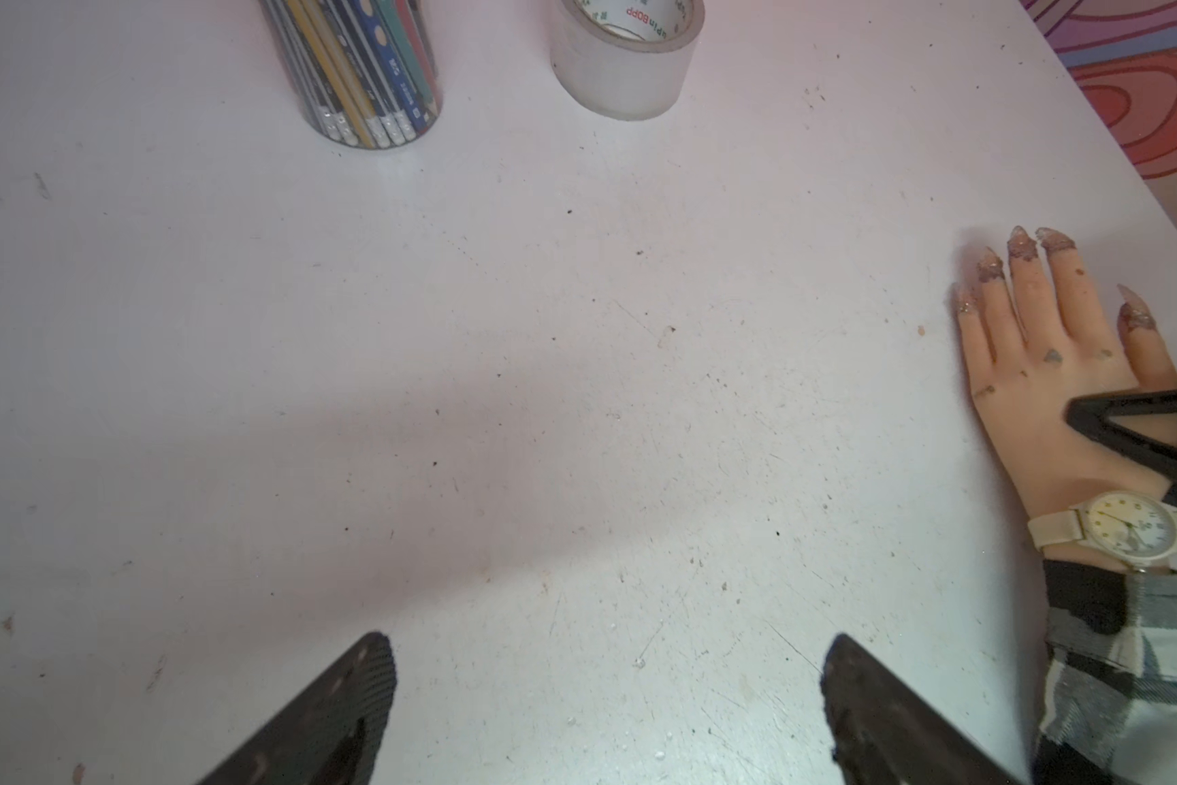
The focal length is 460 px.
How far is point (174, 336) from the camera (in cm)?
21.9
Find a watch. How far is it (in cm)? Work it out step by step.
Pixel: (1122, 523)
Edge pixels: (1106, 553), (1118, 490)
Apparent span = √((1118 - 1106)² + (553 - 490)²) = 64 px
Actual span ≈ 3.2 cm
Distance = focal length × actual span / apparent span = 460 × 3.2 / 64 = 23.0 cm
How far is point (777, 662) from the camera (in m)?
0.224
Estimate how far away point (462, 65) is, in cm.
30.5
